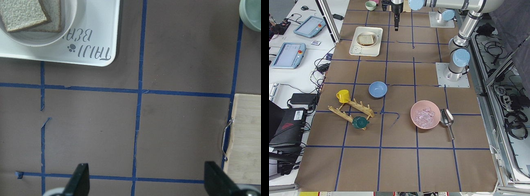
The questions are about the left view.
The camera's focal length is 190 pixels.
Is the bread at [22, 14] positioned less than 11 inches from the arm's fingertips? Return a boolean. false
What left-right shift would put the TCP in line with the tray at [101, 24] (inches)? Roughly 3.3 inches left for the tray at [101, 24].
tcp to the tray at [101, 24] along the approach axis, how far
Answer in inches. Around 12.6 inches to go.
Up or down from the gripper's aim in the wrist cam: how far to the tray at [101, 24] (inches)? 7.9 inches up in the tool frame.
